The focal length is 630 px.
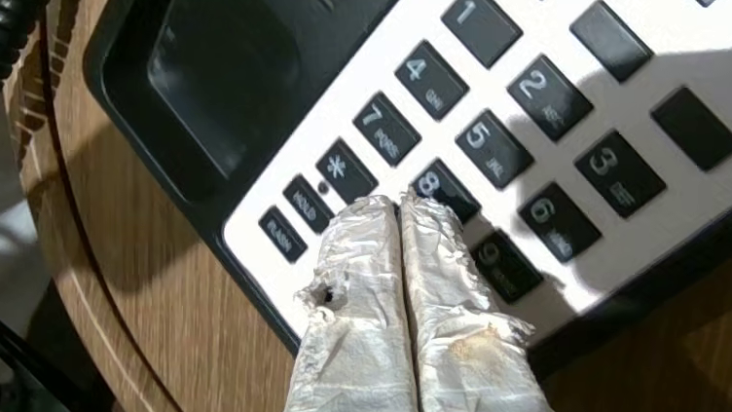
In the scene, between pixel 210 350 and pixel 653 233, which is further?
pixel 210 350

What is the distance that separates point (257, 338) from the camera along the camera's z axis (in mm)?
214

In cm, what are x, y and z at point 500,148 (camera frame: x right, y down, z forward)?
(2.8, -1.2, 13.2)

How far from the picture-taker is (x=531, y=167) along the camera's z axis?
0.131 meters

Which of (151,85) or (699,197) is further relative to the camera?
(151,85)

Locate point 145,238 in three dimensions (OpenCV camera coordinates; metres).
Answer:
(-0.082, 0.012, 0.229)

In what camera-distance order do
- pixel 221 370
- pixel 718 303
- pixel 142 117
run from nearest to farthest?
pixel 718 303 → pixel 142 117 → pixel 221 370

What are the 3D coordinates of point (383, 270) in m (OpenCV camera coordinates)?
(0.002, 0.010, 0.095)

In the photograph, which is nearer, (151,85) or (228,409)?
(151,85)

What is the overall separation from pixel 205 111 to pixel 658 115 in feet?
0.397

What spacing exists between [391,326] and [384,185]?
0.218ft

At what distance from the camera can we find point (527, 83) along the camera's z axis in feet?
0.419

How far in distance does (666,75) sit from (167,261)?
17.3 centimetres

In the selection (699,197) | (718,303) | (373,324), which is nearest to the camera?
(373,324)

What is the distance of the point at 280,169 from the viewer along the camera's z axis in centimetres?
16.2

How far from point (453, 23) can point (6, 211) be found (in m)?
0.508

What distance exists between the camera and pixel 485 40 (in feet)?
0.426

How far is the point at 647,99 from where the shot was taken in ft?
0.389

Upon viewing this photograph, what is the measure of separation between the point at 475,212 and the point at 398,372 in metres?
0.066

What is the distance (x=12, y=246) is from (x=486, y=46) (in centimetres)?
53.9

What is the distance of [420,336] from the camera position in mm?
86

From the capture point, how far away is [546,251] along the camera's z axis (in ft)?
0.436

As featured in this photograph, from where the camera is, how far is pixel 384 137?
5.69 inches
